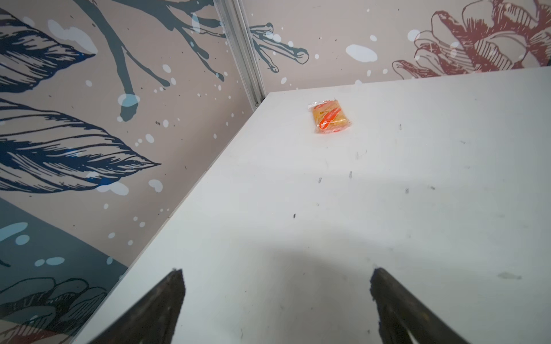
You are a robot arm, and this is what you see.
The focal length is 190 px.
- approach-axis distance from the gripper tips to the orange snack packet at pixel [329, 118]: 261mm
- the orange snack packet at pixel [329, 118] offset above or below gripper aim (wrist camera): 12mm up
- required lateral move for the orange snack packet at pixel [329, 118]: right
